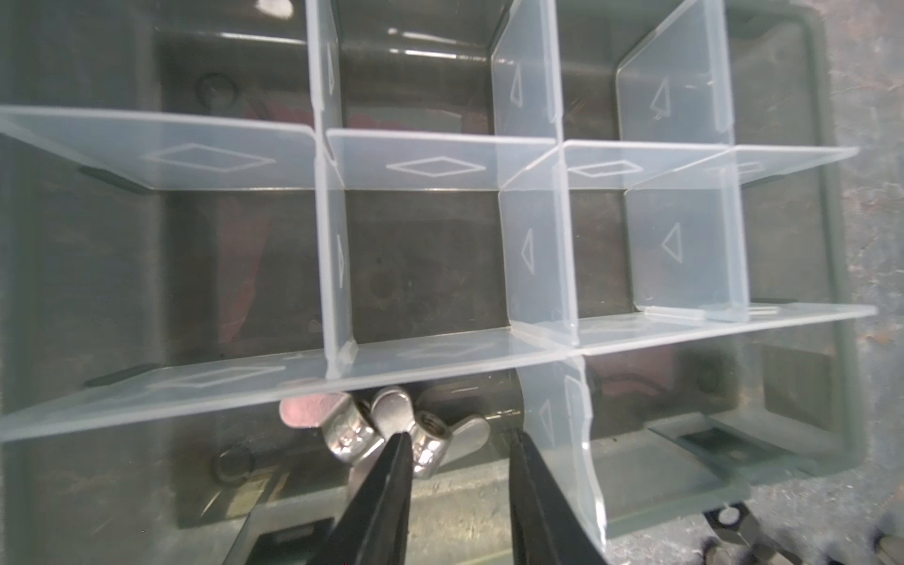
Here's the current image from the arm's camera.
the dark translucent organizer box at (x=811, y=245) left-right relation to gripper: right
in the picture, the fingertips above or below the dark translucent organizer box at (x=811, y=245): below
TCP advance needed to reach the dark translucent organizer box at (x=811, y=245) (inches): 3
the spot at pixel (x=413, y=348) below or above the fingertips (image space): above
